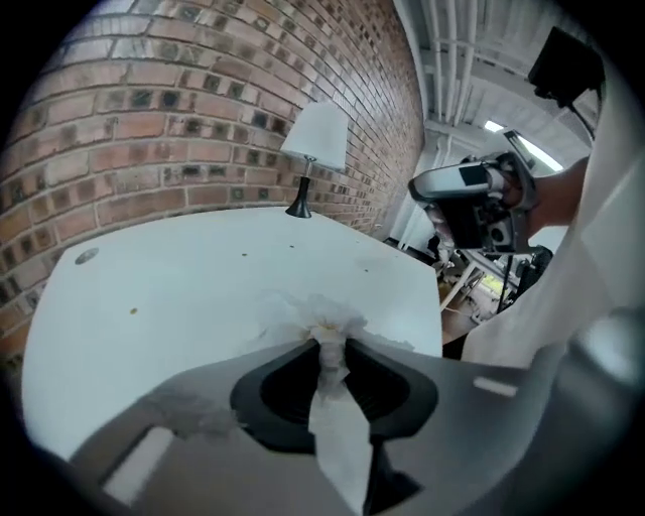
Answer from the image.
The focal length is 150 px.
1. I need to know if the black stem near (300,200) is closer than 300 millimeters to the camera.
No.
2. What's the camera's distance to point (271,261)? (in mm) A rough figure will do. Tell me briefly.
Approximately 254 millimeters.
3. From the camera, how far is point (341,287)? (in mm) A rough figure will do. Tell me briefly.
Its depth is about 244 millimeters.
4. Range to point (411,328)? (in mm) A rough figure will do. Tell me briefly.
About 202 millimeters.
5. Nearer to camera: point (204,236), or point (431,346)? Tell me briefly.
I'd say point (431,346).
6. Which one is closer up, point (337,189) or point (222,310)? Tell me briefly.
That would be point (222,310).
